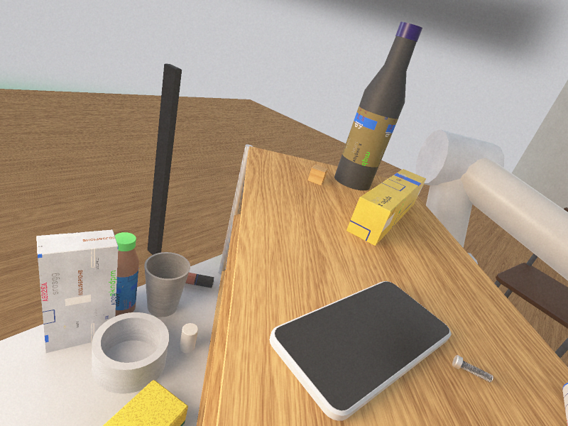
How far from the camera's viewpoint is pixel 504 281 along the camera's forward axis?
1858mm

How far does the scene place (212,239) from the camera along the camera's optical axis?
2.31 m

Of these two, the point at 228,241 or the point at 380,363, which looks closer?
the point at 380,363

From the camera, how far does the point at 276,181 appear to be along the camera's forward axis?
490 millimetres

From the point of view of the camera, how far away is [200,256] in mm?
2122

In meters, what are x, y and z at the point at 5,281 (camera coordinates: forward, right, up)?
(1.605, -1.274, -0.313)

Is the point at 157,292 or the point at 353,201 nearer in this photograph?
the point at 353,201

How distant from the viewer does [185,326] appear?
528mm

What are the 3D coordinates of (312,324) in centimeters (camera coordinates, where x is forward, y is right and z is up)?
(25.4, 2.0, -8.1)

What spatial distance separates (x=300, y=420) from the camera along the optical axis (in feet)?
0.65

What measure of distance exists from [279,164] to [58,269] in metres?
0.33

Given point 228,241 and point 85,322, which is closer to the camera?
point 85,322

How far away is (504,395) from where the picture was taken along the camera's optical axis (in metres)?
0.25

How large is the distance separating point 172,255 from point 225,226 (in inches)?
75.32

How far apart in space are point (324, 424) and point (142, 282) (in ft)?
5.91

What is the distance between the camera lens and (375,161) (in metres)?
0.52

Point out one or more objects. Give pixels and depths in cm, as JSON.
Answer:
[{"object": "phone", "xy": [358, 346], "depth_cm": 24.7}, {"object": "bottle", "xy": [378, 113], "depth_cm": 48.8}, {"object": "battery", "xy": [200, 280], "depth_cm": 65.7}, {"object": "cup", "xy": [164, 288], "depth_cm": 54.3}]

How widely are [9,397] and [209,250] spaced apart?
70.02 inches
